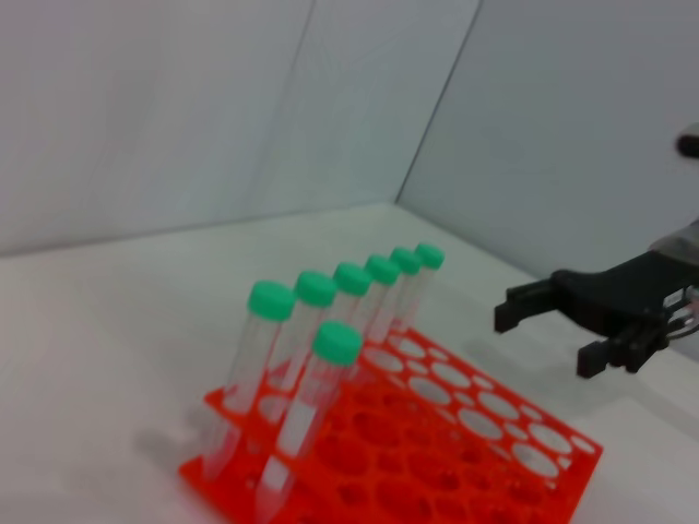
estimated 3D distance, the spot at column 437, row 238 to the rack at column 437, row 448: 59.6 cm
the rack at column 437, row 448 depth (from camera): 35.4 cm
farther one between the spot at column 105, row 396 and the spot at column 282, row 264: the spot at column 282, row 264
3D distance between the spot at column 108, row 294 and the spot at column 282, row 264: 19.7 cm
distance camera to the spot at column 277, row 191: 72.4 cm
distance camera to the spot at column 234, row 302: 52.9 cm
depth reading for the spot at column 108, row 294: 47.1 cm
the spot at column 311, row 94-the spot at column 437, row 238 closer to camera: the spot at column 311, row 94
